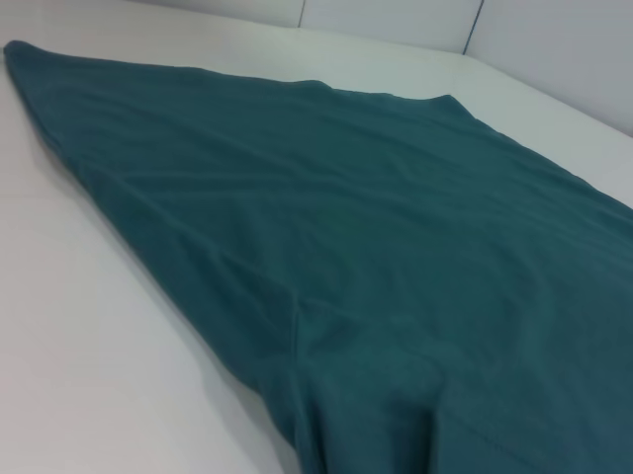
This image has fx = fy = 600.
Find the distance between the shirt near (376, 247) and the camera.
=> 0.398 m
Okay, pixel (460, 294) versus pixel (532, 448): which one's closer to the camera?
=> pixel (532, 448)
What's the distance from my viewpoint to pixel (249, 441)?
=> 0.239 m
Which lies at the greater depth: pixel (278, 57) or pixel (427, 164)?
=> pixel (278, 57)
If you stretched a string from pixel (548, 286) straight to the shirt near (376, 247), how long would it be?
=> 0.120 m
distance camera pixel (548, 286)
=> 0.409 m
